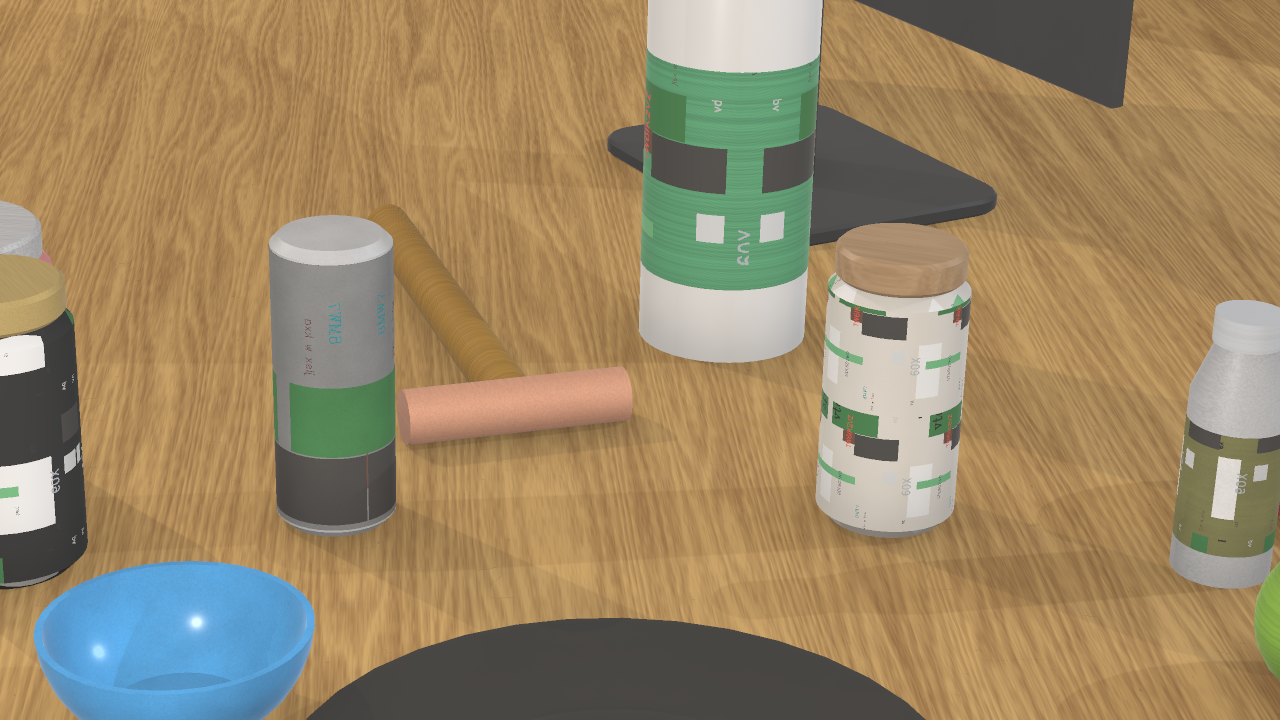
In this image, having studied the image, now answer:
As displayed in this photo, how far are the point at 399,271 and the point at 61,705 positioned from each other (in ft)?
1.473

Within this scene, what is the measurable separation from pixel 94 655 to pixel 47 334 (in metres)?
0.138

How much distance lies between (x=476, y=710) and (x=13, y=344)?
24.2 cm

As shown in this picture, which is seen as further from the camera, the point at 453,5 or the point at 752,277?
the point at 453,5

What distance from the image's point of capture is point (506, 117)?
1.705 m

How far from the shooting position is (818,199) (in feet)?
5.048

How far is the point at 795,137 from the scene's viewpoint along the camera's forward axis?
4.249 ft

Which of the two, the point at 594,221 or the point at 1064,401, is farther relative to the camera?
the point at 594,221

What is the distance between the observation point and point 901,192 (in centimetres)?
155.5

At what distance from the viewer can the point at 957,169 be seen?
159.8cm

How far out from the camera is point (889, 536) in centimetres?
114.5

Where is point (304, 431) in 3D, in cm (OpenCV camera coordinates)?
(-14.5, 3.1, 111.1)

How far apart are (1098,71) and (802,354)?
8.30 inches

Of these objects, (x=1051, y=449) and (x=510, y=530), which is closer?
(x=510, y=530)

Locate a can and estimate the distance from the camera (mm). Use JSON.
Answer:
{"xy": [333, 374], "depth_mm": 1099}

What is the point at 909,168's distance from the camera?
1.597 metres

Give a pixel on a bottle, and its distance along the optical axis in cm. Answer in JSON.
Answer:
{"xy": [1231, 453], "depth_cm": 108.7}

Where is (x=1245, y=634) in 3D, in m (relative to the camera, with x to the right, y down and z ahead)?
(0.252, 0.114, 1.073)

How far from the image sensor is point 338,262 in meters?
1.080
